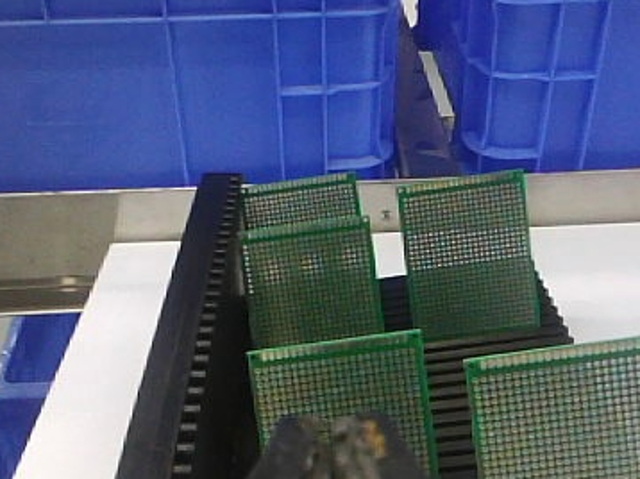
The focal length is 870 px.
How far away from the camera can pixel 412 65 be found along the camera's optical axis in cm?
74.4

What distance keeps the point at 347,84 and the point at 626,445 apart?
333 millimetres

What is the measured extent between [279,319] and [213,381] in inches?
3.86

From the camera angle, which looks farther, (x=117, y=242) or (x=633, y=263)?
(x=117, y=242)

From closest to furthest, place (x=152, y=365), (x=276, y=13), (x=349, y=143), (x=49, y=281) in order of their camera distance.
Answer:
(x=152, y=365)
(x=276, y=13)
(x=349, y=143)
(x=49, y=281)

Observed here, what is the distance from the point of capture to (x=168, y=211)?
0.590m

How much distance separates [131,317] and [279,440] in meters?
0.404

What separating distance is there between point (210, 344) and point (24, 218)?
0.331 m

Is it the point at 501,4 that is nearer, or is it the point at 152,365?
the point at 152,365

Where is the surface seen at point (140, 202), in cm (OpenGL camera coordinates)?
(-12.0, 2.4, -58.6)

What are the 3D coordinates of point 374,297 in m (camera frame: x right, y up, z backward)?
(0.024, -0.026, -0.392)

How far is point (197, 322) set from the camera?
12.35 inches

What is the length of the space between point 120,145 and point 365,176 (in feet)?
0.535

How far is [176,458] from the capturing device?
0.810 ft

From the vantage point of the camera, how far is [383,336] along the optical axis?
0.294 m

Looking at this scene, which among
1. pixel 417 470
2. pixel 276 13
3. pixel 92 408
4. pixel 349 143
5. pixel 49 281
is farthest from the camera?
pixel 49 281

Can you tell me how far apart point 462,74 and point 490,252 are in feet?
0.746

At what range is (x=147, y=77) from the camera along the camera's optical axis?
1.799 ft

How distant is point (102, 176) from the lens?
588mm

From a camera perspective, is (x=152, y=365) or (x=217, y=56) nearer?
(x=152, y=365)

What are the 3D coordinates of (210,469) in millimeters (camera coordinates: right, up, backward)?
(-34, -71, -270)

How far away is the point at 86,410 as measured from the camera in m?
0.424

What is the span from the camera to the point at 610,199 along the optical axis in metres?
0.599
